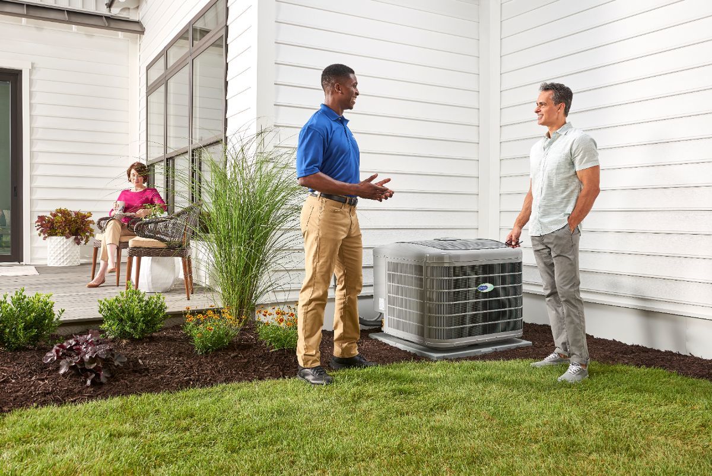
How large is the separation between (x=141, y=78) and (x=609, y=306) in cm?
654

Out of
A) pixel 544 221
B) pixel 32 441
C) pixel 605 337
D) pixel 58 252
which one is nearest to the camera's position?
pixel 32 441

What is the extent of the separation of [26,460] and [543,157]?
2.76 m

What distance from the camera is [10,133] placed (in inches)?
283

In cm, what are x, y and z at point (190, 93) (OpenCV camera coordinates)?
(-163, -142, 556)

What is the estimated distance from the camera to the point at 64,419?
233cm

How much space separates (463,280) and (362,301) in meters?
1.16

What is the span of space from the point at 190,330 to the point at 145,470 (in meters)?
1.66

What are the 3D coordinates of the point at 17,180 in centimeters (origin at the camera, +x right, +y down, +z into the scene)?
(-429, -73, 716)

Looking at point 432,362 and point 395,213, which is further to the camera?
point 395,213

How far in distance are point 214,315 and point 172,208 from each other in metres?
2.97

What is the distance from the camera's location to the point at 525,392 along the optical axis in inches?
108

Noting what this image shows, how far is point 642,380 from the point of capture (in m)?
2.96

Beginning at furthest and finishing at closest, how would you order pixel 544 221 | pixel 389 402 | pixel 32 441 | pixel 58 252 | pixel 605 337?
pixel 58 252 → pixel 605 337 → pixel 544 221 → pixel 389 402 → pixel 32 441

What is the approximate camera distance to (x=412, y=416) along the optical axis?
94.7 inches

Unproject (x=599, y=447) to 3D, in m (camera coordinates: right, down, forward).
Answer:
(0.91, 0.78, 2.11)

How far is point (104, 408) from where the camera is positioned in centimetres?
247

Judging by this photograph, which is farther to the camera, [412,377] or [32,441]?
[412,377]

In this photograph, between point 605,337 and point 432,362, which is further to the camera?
point 605,337

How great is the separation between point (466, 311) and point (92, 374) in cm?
220

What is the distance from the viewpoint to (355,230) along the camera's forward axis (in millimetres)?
3008

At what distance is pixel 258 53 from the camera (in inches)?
158

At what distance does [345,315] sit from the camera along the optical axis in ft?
10.3
